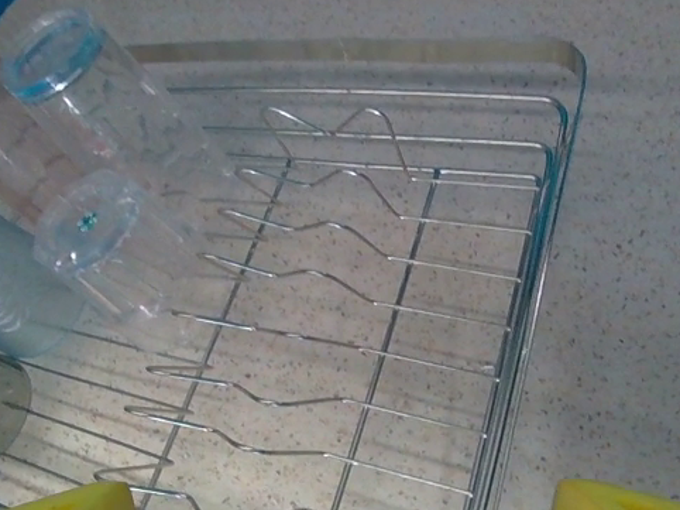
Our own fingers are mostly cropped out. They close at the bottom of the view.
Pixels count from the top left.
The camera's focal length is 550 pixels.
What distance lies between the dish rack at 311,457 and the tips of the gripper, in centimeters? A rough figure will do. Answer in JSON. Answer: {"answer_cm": 24}
